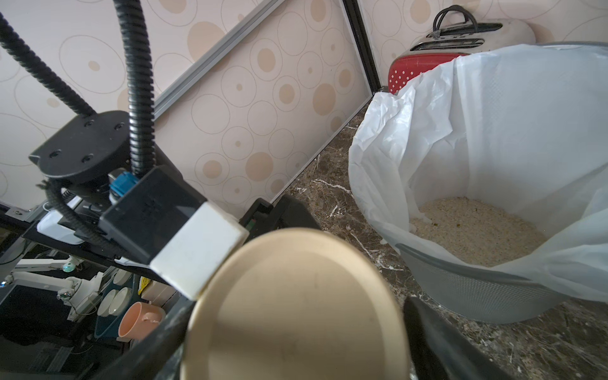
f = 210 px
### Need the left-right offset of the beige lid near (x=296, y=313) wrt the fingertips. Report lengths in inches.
0.1 in to the left.

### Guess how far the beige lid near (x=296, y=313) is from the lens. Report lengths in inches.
Approx. 3.0 in.

